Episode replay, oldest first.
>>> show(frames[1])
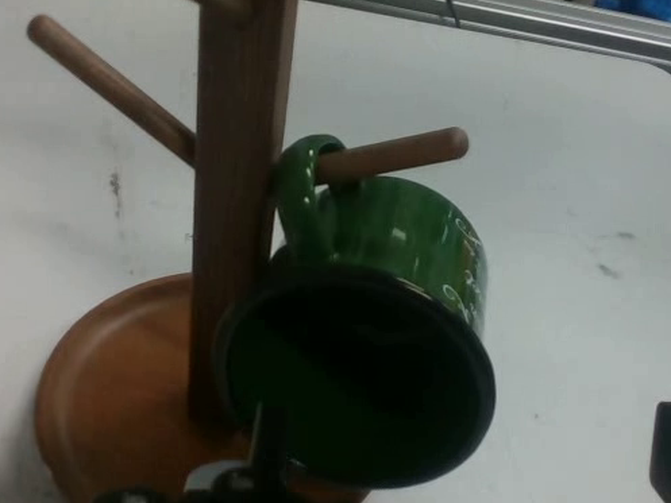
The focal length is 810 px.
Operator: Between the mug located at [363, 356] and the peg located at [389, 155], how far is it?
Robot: about 9 centimeters
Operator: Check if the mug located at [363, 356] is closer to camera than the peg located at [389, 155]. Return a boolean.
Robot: false
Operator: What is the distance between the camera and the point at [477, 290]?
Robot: about 28 centimeters
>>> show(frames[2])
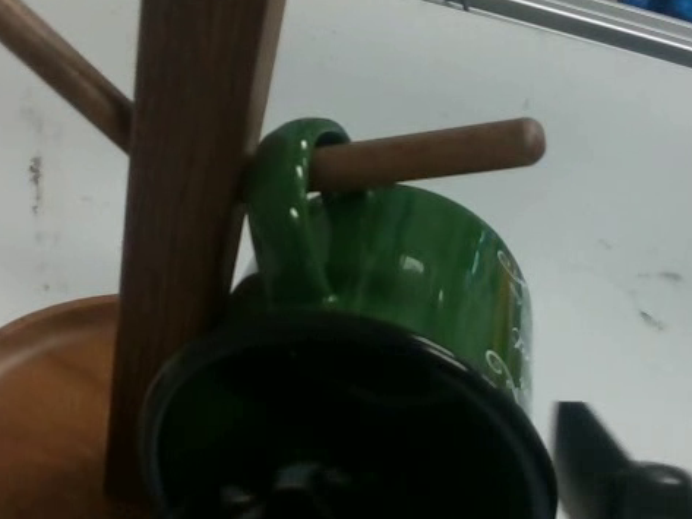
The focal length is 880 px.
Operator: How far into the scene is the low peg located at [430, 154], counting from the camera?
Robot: about 17 centimeters
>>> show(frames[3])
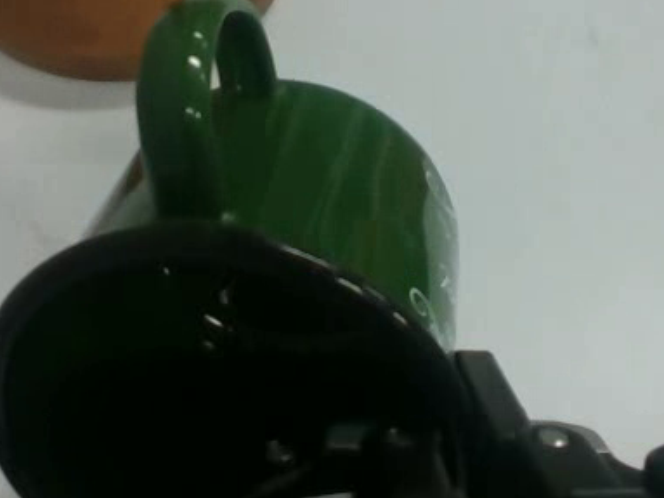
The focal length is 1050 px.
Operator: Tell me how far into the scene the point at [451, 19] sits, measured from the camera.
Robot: about 42 centimeters
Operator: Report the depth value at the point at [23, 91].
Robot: about 40 centimeters
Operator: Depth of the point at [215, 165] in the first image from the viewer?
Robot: about 25 centimeters
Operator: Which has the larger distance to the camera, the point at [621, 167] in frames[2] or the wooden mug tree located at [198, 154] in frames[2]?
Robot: the point at [621, 167] in frames[2]
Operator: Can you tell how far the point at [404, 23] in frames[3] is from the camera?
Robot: about 42 centimeters
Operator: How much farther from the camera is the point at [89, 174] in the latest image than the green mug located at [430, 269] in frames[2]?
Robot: 19 centimeters
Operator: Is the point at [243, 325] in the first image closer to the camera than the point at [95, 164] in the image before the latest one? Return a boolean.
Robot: true
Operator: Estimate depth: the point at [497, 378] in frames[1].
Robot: about 40 centimeters
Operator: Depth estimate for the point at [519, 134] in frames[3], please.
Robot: about 40 centimeters
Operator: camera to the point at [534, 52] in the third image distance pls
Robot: about 42 centimeters
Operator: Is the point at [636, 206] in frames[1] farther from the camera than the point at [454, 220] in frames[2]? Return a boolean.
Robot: true
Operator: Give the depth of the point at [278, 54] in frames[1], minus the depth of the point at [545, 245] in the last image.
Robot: -15 centimeters
